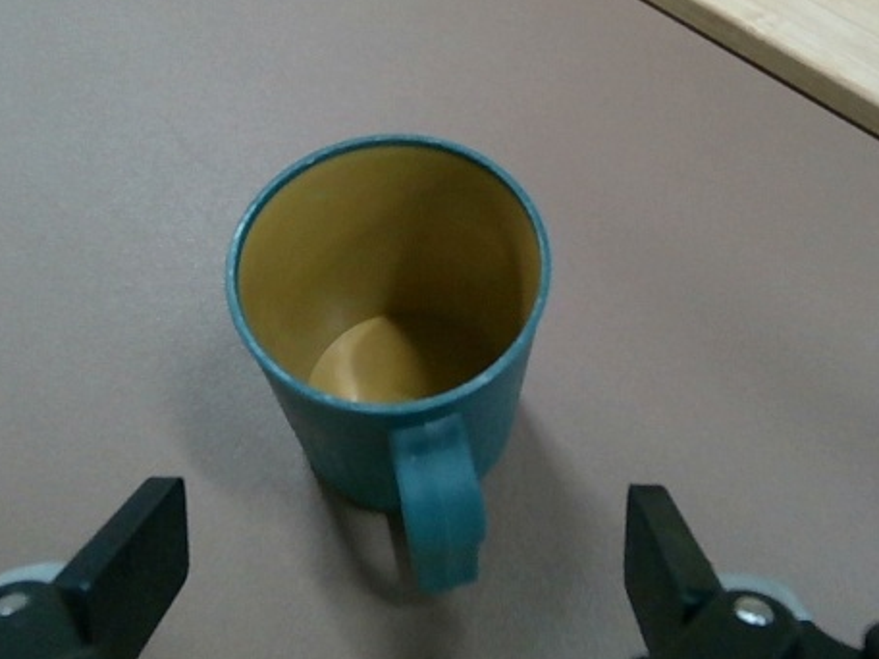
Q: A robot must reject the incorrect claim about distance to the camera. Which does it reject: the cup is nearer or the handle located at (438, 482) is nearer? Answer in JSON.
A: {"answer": "the cup is nearer"}
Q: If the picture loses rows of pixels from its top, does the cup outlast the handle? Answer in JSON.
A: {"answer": "no"}
